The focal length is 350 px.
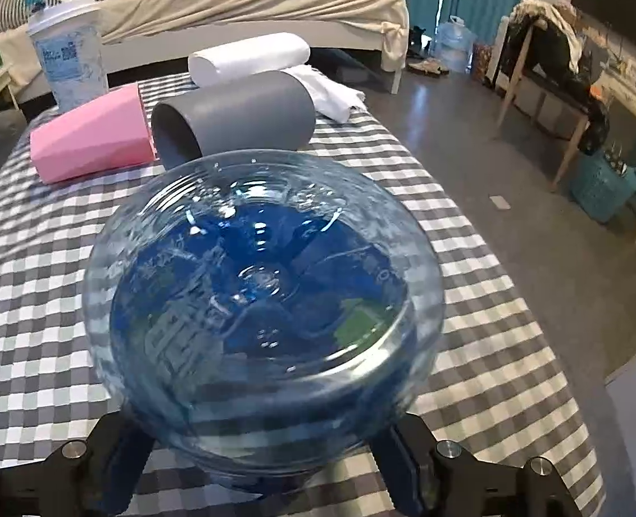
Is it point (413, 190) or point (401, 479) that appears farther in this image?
point (413, 190)

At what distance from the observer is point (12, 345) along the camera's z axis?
0.131m

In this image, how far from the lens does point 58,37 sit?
215mm

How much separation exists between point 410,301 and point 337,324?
0.018 m

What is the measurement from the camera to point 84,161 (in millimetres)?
211

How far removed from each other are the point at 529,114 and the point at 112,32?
8.180 feet

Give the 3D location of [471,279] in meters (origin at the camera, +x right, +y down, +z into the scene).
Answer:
(0.099, 0.011, 0.206)

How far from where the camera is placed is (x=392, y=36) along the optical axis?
4.618ft

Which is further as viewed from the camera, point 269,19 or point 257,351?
point 269,19

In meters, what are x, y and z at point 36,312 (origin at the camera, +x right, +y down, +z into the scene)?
(-0.160, 0.028, 0.148)

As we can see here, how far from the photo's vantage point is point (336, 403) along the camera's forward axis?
2.36 inches

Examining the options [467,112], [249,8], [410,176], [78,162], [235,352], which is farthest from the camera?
[467,112]

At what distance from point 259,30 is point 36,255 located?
1.452 metres

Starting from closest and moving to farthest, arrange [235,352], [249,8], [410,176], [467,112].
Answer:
[235,352]
[410,176]
[249,8]
[467,112]

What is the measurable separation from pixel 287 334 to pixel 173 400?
2.6 centimetres

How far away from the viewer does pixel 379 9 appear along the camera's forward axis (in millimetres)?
1303

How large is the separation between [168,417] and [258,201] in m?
0.054

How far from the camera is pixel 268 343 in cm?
6.5

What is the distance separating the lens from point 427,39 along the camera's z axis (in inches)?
113.27

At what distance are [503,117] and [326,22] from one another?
94.0cm

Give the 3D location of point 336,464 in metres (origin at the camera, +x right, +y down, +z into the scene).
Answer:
(0.011, 0.085, 0.127)

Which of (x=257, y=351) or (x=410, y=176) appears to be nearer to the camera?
(x=257, y=351)

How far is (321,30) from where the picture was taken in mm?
1323
